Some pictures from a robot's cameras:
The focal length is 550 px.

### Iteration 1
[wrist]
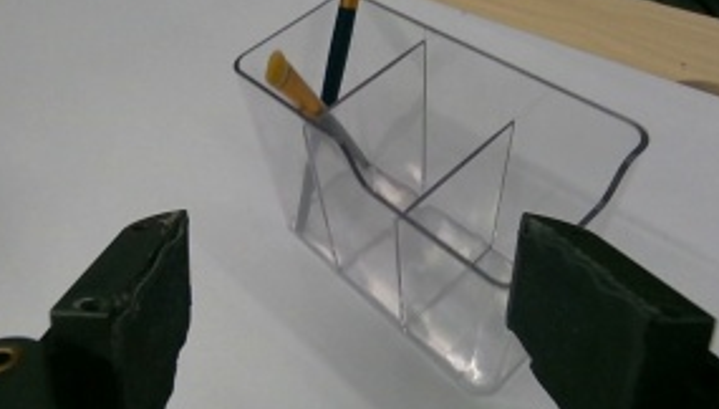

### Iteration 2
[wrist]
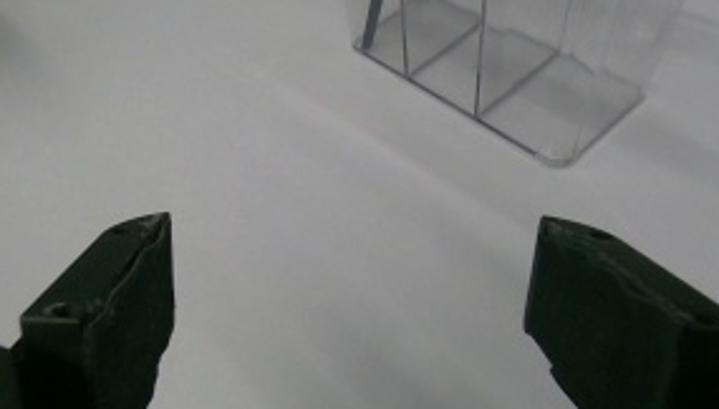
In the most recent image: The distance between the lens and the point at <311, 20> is 29.9 centimeters.
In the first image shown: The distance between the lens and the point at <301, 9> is 39.8 centimeters.
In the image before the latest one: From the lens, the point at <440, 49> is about 20.2 centimeters away.
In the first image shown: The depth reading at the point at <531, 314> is 9.8 centimeters.
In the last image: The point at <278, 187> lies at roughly 23.2 centimeters from the camera.
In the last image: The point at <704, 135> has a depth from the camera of 22.3 centimeters.
